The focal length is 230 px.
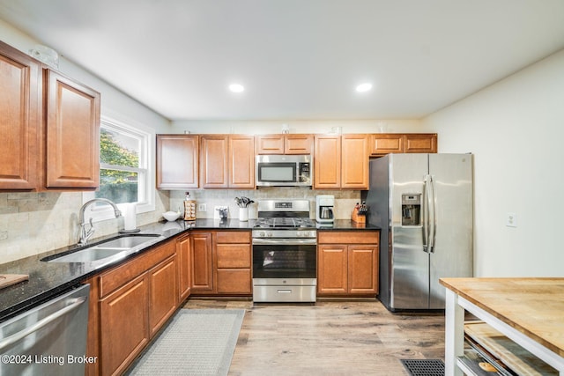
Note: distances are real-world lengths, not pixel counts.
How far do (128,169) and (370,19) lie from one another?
288 centimetres

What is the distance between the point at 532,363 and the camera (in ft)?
3.36

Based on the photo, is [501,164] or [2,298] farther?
[501,164]

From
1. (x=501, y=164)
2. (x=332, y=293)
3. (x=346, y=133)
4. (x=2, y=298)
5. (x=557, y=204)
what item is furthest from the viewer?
(x=346, y=133)

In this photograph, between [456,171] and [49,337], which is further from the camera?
[456,171]

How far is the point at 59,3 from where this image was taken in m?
1.29

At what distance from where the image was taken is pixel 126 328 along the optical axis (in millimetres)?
1669

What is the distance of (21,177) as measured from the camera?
1.25m

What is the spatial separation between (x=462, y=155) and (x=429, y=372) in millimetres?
2142

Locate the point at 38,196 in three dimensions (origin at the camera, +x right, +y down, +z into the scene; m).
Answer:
(-1.80, 0.07, 1.67)

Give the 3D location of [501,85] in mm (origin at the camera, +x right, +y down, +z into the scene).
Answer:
(2129, -990, 2188)

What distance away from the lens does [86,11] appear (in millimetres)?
1336

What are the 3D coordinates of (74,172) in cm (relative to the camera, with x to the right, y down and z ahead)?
(-144, -11, 156)

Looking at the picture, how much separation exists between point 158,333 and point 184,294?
0.53m

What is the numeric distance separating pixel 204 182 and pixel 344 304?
249 cm

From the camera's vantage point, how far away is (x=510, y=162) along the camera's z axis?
2096 millimetres

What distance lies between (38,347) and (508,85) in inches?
150

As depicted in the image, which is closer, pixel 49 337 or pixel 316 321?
pixel 49 337

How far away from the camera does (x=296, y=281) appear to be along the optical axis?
2820mm

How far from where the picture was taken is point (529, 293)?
3.89ft

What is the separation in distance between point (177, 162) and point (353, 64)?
2.60m

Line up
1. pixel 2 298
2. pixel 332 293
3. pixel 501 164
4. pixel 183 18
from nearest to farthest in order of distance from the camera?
pixel 2 298 < pixel 183 18 < pixel 501 164 < pixel 332 293

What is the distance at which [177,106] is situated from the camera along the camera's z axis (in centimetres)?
296
